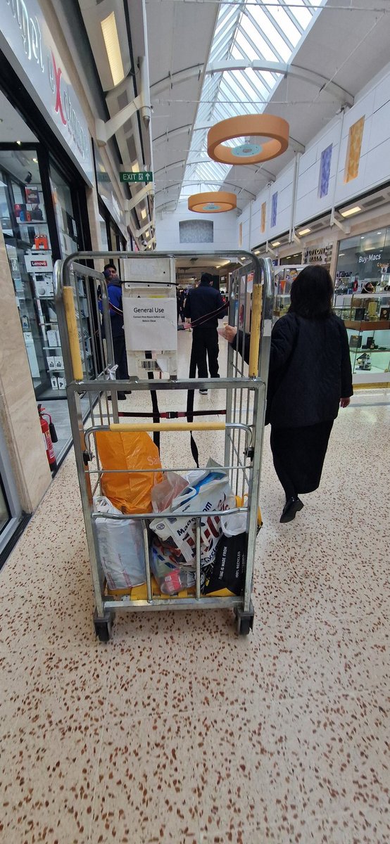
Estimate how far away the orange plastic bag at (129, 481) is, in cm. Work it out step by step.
Opposite edges: (129, 431), (129, 514)
Actual size ≈ 33.8 cm
Size in the image = 514 − 431 = 83 px
Focal length ≈ 360 px
Depth = focal length × actual size ÷ size in the image = 360 × 33.8 ÷ 83 = 146.6 cm
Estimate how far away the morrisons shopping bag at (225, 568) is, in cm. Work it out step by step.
Opposite edges: (223, 534), (219, 596)
Actual size ≈ 24.7 cm
Size in the image = √((223 − 219)² + (596 − 534)²) = 62 px
Depth = focal length × actual size ÷ size in the image = 360 × 24.7 ÷ 62 = 143.4 cm
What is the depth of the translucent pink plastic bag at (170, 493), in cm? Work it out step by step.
Opposite edges: (182, 477), (153, 511)
Actual size ≈ 19.0 cm
Size in the image = √((182 − 153)² + (511 − 477)²) = 45 px
Depth = focal length × actual size ÷ size in the image = 360 × 19.0 ÷ 45 = 152.0 cm
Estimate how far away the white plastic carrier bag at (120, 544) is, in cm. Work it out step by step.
Opposite edges: (105, 497), (117, 591)
Actual size ≈ 36.9 cm
Size in the image = √((117 − 105)² + (591 − 497)²) = 95 px
Depth = focal length × actual size ÷ size in the image = 360 × 36.9 ÷ 95 = 139.8 cm
